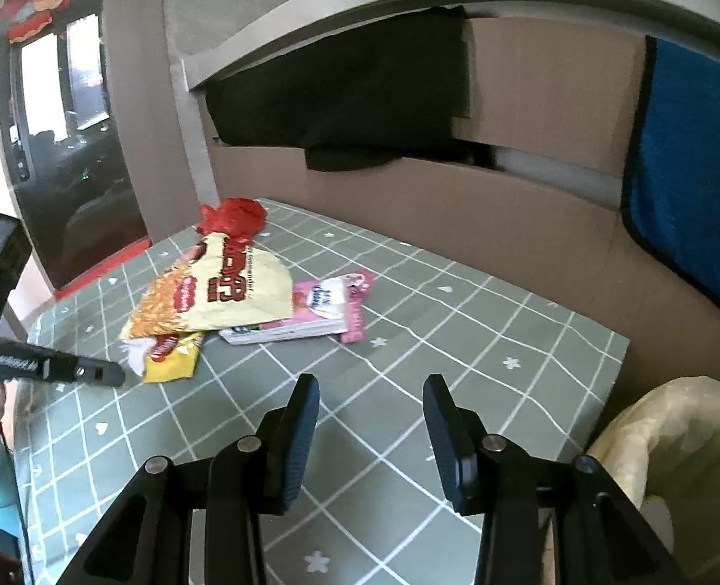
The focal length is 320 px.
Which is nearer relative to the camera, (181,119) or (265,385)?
(265,385)

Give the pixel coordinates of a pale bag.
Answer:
(695,467)

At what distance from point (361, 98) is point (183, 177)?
0.688 m

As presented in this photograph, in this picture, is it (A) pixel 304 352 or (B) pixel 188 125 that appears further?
(B) pixel 188 125

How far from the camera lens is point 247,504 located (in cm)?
5.5

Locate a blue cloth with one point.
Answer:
[710,155]

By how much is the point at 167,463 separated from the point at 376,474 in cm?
14.0

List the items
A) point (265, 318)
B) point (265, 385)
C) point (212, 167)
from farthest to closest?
point (212, 167)
point (265, 318)
point (265, 385)

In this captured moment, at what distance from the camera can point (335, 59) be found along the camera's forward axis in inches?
12.43

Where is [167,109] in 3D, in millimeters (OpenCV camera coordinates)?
(-528, -501, 649)

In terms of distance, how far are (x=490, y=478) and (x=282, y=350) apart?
0.728 feet

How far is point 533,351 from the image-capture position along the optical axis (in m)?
0.235

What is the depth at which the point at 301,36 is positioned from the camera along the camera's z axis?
347 millimetres

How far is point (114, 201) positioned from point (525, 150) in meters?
1.495

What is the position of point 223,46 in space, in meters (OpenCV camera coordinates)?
(-0.274, -0.485, 0.448)

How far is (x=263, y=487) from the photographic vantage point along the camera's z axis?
6.4cm

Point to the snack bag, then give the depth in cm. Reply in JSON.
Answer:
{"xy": [216, 290], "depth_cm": 26.8}

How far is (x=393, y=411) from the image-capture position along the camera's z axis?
0.683 ft

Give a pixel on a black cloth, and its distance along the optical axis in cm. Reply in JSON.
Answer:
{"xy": [351, 92], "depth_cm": 32.7}

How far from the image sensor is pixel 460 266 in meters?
0.346

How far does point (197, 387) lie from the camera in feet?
0.769
